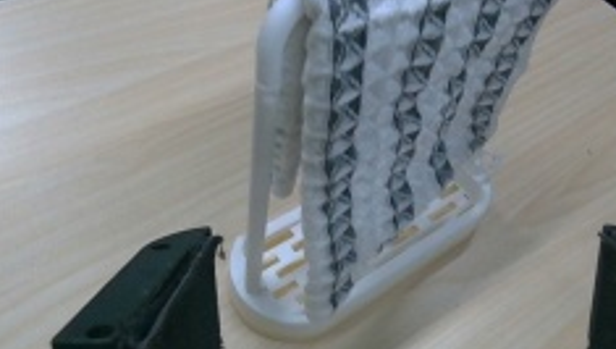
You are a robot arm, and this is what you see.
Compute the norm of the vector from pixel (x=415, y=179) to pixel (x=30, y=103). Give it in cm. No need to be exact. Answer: about 26 centimetres
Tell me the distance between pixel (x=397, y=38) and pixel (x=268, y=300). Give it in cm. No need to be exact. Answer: about 15 centimetres
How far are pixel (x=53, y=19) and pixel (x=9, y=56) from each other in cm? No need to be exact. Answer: about 4 centimetres
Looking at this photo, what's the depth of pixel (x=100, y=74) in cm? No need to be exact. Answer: about 39 centimetres
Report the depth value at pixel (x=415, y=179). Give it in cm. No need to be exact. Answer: about 24 centimetres
